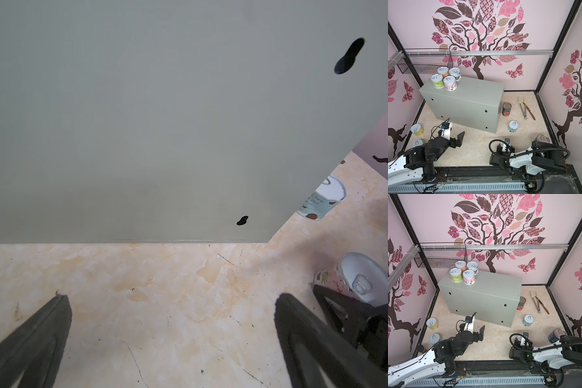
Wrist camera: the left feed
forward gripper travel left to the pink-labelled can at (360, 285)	138 mm
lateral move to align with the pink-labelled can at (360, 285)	Right: 257 mm
